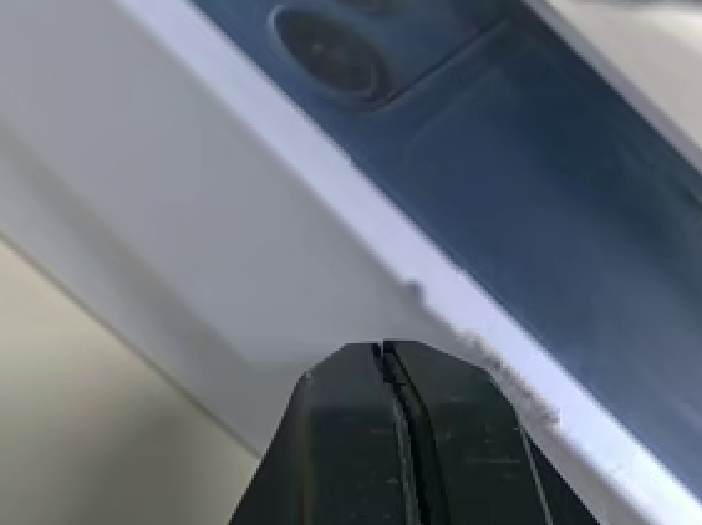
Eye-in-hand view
Where along the depth axis is the point at (553, 282), counting from the camera? -> 116 mm.
I want to know how far the point at (521, 322) is from the camera. -> 106 mm.
Can you see whether the point at (461, 197) or the point at (421, 471) is farther from the camera? -> The point at (461, 197).
Depth to the point at (175, 349), please. -> 122 mm.
